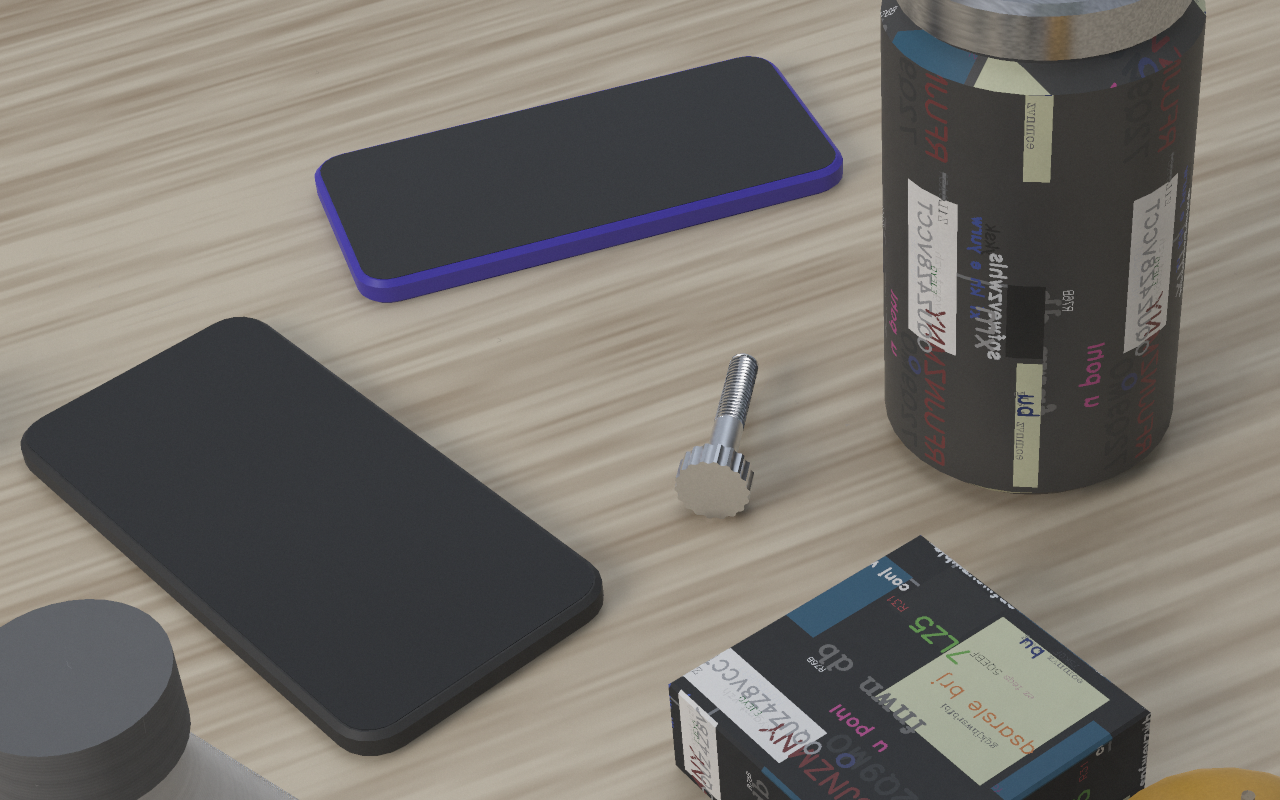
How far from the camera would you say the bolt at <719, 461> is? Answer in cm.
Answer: 61.3 centimeters.
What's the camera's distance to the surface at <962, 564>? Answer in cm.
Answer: 60.5 centimeters.
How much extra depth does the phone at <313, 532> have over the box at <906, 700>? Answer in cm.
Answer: 8.5 centimeters.
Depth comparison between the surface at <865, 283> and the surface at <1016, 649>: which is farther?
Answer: The surface at <865, 283>.
